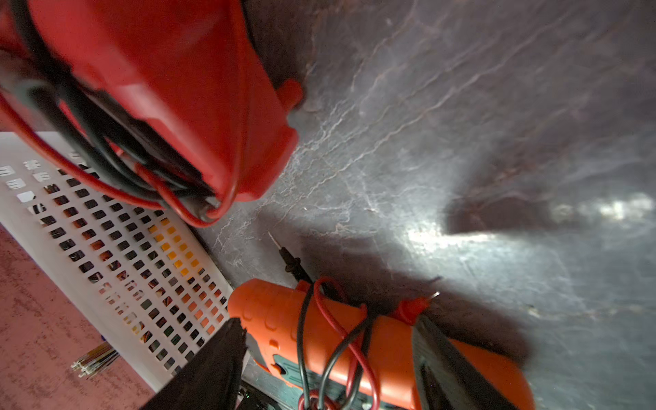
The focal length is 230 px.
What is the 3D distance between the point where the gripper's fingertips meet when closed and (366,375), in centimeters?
4.1

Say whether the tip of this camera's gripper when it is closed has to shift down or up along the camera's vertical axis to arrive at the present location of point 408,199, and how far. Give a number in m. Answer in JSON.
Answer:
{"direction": "up", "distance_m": 0.051}

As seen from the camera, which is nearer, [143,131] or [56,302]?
[143,131]

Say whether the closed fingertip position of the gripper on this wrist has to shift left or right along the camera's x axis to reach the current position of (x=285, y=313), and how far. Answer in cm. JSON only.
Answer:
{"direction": "left", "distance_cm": 2.4}

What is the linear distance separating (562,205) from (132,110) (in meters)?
0.135

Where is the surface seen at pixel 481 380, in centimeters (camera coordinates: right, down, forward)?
(4.3, 4.5, 6.2)

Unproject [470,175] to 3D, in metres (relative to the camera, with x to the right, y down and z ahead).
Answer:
(0.056, -0.009, 0.088)

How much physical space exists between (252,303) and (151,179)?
95 millimetres

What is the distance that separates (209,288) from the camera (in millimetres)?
258

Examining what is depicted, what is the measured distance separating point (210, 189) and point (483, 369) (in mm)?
145

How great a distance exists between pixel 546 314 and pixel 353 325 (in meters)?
0.086

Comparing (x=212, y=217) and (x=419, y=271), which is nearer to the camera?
(x=212, y=217)

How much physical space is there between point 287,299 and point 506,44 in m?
0.148

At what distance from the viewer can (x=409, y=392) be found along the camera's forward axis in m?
0.111

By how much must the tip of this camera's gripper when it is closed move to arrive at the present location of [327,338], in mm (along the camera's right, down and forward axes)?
(1, 20, 30)

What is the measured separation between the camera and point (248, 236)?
0.683ft

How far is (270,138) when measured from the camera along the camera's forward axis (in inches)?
3.48

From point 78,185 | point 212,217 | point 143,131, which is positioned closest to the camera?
point 143,131

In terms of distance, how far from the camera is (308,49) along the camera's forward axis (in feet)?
0.323

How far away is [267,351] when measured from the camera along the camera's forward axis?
5.60 inches

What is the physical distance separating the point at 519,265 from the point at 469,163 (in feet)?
0.153

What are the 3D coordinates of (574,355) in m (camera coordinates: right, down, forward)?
(0.109, 0.063, 0.099)

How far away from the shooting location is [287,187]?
0.488ft

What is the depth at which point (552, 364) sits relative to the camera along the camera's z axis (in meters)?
0.107

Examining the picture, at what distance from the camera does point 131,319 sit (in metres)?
0.195

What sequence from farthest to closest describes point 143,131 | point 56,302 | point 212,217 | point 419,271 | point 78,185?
point 56,302
point 78,185
point 419,271
point 212,217
point 143,131

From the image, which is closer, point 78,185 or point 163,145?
point 163,145
